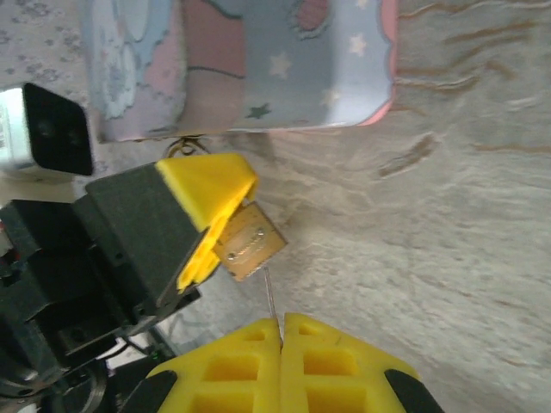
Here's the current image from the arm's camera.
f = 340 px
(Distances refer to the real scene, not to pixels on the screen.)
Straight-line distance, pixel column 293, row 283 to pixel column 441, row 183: 99 mm.
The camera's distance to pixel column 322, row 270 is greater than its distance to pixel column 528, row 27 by 77 mm.
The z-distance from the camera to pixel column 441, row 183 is 104 mm.
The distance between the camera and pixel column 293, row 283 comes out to 179 mm.
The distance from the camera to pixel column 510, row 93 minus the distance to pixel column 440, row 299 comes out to -24 mm.
